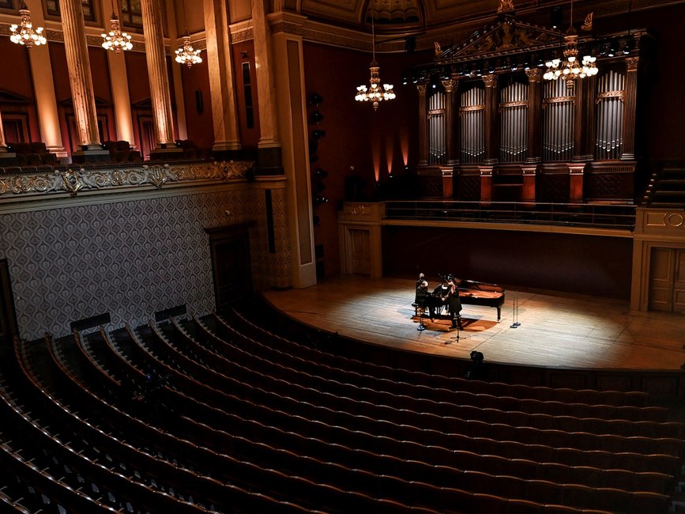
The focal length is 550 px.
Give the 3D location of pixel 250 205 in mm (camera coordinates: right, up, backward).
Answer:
(-2478, 1387, -14623)

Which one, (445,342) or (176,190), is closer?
(445,342)

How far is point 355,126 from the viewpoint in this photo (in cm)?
1605

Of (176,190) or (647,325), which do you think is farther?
(176,190)

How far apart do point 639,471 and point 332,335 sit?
20.0 feet

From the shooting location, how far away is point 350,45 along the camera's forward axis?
15.5 metres

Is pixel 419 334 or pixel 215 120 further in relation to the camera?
pixel 215 120

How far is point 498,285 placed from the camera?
13.1 m

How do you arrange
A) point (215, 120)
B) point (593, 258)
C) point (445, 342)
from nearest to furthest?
1. point (445, 342)
2. point (593, 258)
3. point (215, 120)

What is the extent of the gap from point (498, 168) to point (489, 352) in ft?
22.4

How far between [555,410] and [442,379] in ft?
5.38

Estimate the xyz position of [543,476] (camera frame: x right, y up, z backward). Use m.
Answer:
(1.87, -2.03, -5.06)

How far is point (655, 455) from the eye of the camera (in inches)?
203

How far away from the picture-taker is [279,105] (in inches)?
551

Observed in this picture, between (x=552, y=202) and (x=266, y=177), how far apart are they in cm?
706

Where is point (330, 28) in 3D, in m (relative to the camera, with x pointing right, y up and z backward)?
(-0.32, 6.18, -14.80)

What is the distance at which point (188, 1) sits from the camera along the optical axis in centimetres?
1544

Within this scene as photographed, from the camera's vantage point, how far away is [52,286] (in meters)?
11.2

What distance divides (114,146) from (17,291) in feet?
15.7

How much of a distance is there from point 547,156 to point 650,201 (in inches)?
125

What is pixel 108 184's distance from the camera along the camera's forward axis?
11.7m

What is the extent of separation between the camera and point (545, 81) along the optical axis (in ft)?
44.7

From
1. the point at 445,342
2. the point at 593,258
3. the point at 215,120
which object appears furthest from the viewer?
the point at 215,120
